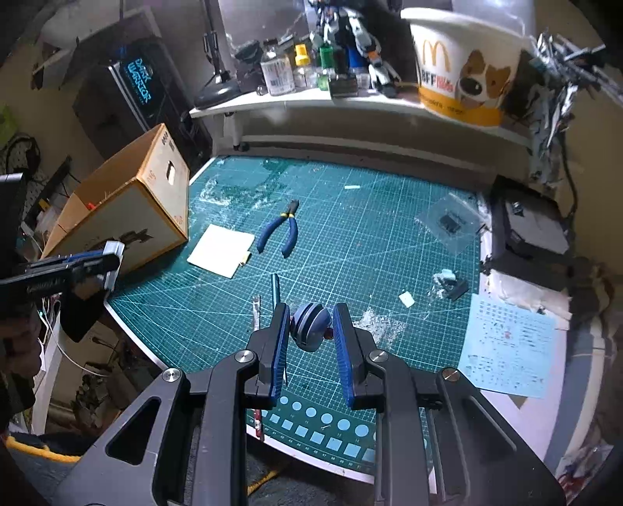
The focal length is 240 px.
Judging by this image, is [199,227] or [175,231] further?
[199,227]

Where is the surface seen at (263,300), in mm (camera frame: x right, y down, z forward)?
(-58, 63, 298)

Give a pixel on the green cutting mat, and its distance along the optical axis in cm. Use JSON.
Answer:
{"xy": [370, 241], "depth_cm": 32.0}

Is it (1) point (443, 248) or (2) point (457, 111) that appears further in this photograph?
(1) point (443, 248)

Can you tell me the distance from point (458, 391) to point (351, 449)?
202mm

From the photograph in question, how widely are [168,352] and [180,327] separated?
1.67 inches

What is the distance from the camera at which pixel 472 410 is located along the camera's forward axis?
0.046 m

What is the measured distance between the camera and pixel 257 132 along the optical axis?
1.670 ft

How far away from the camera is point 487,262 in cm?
26.5

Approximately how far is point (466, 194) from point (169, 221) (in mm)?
495

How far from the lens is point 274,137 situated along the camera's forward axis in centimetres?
49.9

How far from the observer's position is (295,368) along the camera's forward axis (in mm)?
242

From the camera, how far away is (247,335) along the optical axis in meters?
0.273

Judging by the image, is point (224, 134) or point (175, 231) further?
point (224, 134)

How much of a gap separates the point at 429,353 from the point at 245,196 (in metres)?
0.385

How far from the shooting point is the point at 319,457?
0.584 feet

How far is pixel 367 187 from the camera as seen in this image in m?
0.385

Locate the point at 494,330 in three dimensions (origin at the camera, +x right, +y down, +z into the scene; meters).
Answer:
(0.222, 0.095, 0.214)

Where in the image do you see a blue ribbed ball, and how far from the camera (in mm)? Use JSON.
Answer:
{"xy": [308, 326], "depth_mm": 114}
